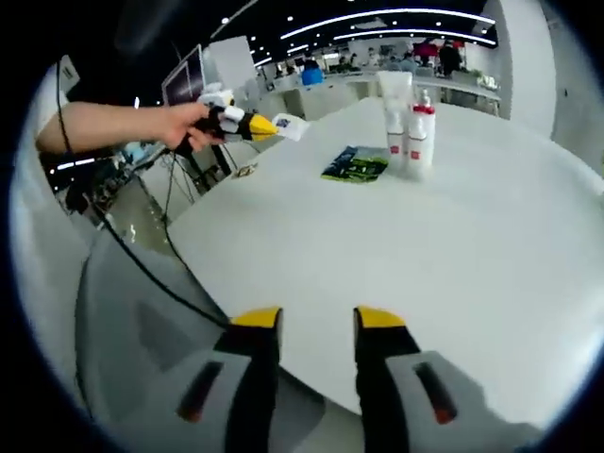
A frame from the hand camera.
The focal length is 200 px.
Query: From the point at column 390, row 287, how far is the point at column 337, row 165 (cm)? Reply in plain English.
Result: Around 27.8 cm.
Query: How far is the point at column 337, row 59 away from the point at column 289, row 213 (cm)? Reply in plain English.
Result: It comes to 577.1 cm.
Query: Note to self: check how much farther the point at column 180, row 127 is from the camera than the point at column 313, row 297. Use cm. Reply in plain English.
Result: Around 4.7 cm, I think.
Query: If you measured straight from the point at column 440, row 313 to the point at column 313, row 297 with a ruler, what would you get (cm)? Reply in plain English.
Result: ~13.7 cm
Query: Estimate the distance between the camera and the point at column 289, row 213. Use cm. Reply in plain English.
Result: 31.9 cm or so.
Query: What is the depth value of the point at column 440, row 313 (cm)? Reply in plain English.
Result: The depth is 15.5 cm.
Query: What's the camera depth reading for the point at column 337, row 59 (cm)? Reply in plain English.
Result: Estimated at 404.2 cm.
Query: Please identify which of the point at column 337, row 165 and the point at column 390, row 287 is nearest the camera. Reply in plain English.
Result: The point at column 390, row 287.
